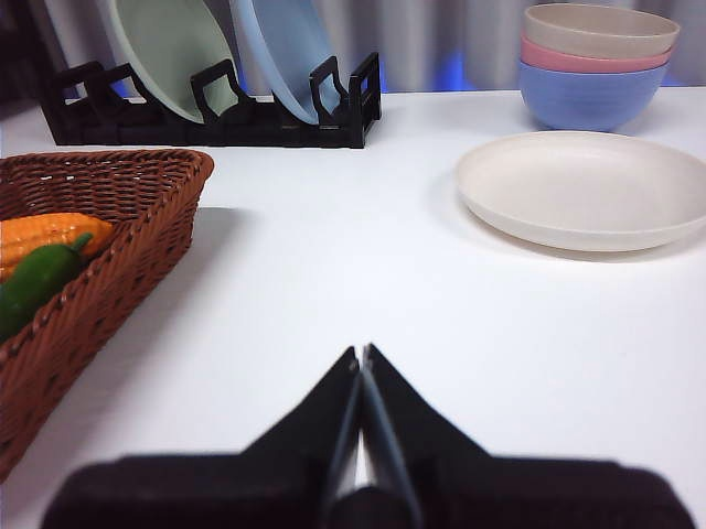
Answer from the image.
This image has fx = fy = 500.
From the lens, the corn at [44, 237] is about 12 inches away.
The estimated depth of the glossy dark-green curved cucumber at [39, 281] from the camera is 11 inches.
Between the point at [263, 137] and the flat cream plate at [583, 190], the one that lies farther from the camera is the point at [263, 137].
